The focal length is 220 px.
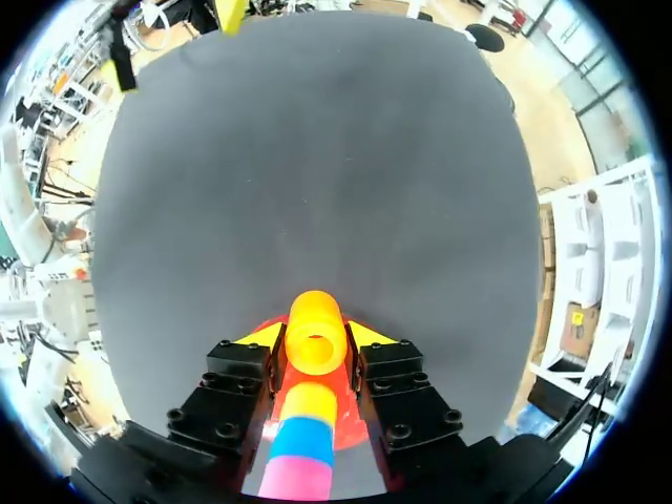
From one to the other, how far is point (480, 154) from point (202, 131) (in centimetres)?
32.1

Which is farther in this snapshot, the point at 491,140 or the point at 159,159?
the point at 159,159

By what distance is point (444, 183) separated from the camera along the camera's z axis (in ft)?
0.618

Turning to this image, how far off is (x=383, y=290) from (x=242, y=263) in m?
0.133

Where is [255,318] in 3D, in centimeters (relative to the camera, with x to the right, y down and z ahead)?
(-6.4, 7.0, 19.7)

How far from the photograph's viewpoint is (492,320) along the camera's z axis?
17.8 centimetres

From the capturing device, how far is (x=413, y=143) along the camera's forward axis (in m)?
0.192

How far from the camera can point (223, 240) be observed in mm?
202

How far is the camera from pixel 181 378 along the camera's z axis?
0.657ft

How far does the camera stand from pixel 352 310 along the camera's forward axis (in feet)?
0.625

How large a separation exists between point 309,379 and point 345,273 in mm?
101

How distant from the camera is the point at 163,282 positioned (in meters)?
0.206

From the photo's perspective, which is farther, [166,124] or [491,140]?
[166,124]

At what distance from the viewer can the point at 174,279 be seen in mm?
205

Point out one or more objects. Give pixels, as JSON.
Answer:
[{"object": "orange cylinder", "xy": [315, 315]}]

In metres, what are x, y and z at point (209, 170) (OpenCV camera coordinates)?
(-0.122, -0.081, 0.207)

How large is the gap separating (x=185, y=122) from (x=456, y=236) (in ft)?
1.123

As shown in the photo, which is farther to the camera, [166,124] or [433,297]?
[166,124]
